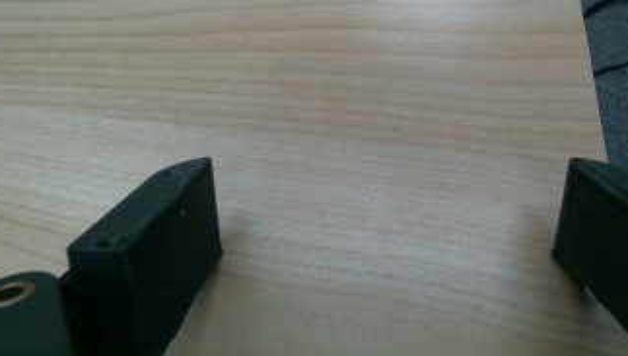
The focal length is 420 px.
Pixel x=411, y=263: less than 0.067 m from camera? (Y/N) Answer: N.
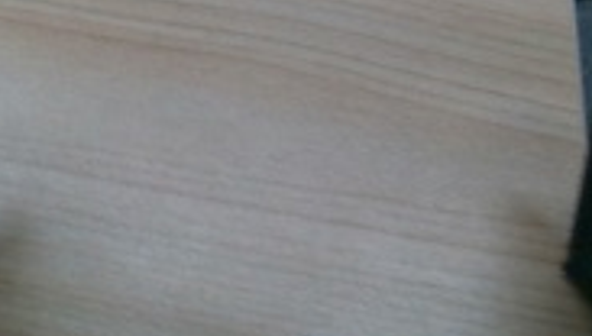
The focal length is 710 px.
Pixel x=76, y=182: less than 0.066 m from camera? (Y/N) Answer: N.
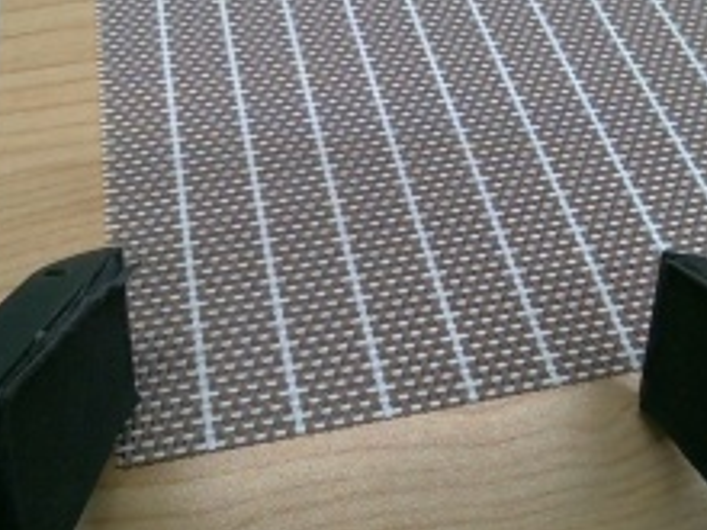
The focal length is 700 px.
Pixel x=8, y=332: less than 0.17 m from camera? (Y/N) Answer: Y.
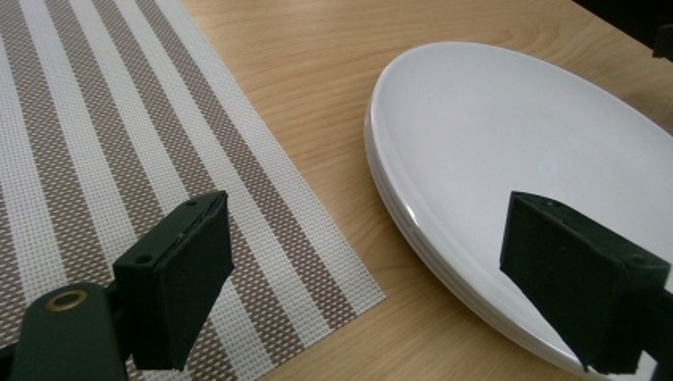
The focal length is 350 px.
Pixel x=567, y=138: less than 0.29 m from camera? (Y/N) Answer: Y.
